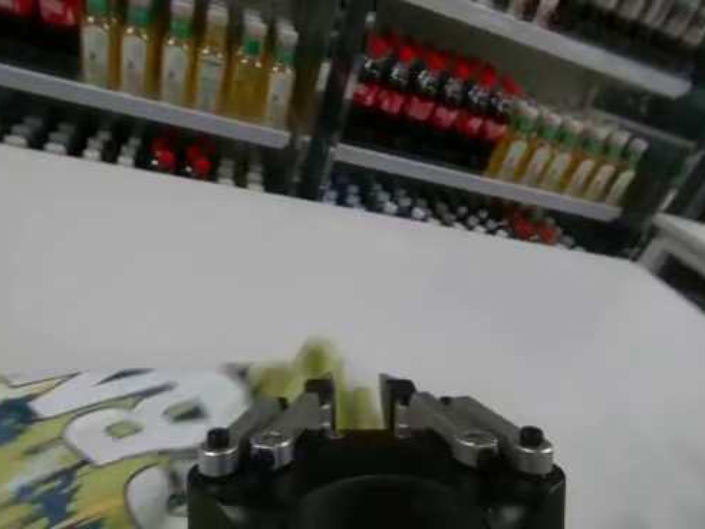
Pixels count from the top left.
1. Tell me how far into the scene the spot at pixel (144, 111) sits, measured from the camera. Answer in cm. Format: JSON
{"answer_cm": 94}
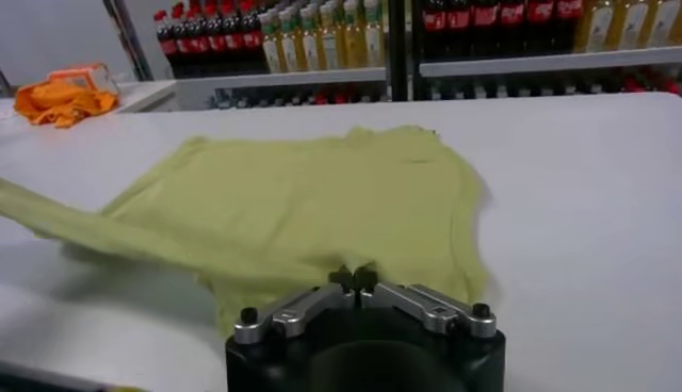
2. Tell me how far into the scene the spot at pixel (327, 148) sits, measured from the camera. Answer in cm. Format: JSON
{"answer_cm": 57}
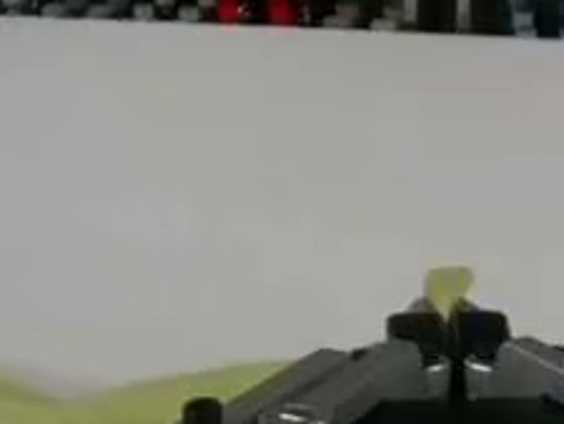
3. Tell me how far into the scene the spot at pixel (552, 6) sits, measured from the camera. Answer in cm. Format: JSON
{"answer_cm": 118}
